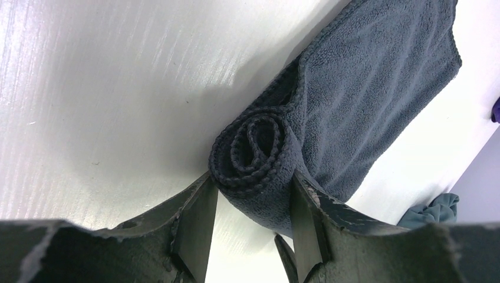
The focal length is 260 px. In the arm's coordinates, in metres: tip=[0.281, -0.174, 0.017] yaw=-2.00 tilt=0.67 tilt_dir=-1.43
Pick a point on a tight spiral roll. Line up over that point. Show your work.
Tight spiral roll: pixel (256, 147)
Going straight down, the gripper lands at: (250, 174)
Error right in the image ≈ -0.002 m
Error up in the image ≈ 0.023 m
Image right, in the arm's axes = (cos(yaw), sin(yaw)) = (cos(-2.00), sin(-2.00)) = (-0.416, -0.909)
Image up, in the arm's axes = (-sin(yaw), cos(yaw)) = (0.909, -0.416)
Move = error right * image right + error up * image up = -0.002 * (-0.416, -0.909) + 0.023 * (0.909, -0.416) = (0.022, -0.008) m
New position = tip + move = (0.281, -0.174) + (0.022, -0.008) = (0.303, -0.182) m
Distance to move = sqrt(0.022^2 + (-0.008)^2) = 0.023 m
Already lined up (within 0.02 m)? 0.023 >= 0.02, so no
